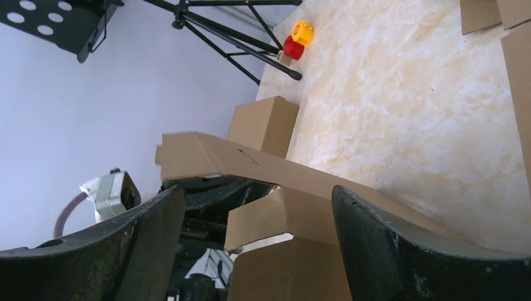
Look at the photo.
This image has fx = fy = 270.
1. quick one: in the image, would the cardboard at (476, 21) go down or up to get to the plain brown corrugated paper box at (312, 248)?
down
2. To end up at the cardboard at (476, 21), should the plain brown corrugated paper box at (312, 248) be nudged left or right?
right
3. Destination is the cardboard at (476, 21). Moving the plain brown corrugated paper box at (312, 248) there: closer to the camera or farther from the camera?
farther
